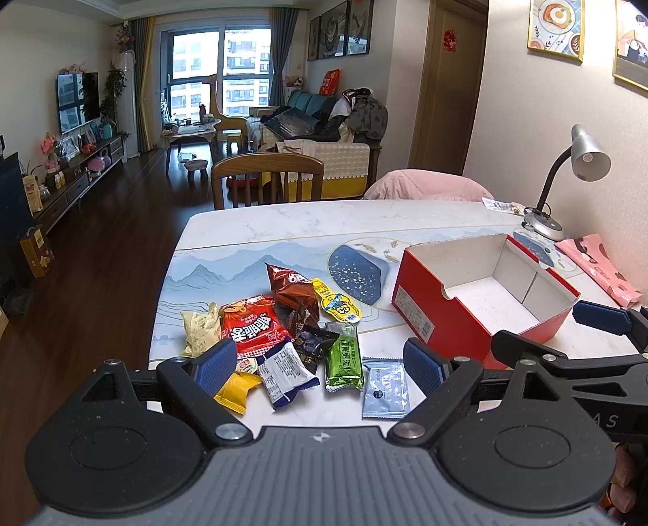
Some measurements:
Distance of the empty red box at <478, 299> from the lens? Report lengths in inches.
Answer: 20.6 inches
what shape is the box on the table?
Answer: It's rectangular with an open top.
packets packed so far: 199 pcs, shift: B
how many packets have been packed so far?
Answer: 199 pcs have been packed so far.
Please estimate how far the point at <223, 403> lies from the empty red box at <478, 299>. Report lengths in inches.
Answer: 18.6 inches
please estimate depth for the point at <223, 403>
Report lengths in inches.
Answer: 12.5 inches
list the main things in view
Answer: Snack packets, a red and white box, a desk lamp, a table, wooden chairs, a sofa, a TV, wall pictures and a black gripper.
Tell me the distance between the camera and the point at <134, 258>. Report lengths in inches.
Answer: 69.0 inches
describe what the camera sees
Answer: A black gripper with blue pads faces a dining table holding a pile of packaged snacks, a box and a desk lamp, with a living room behind.
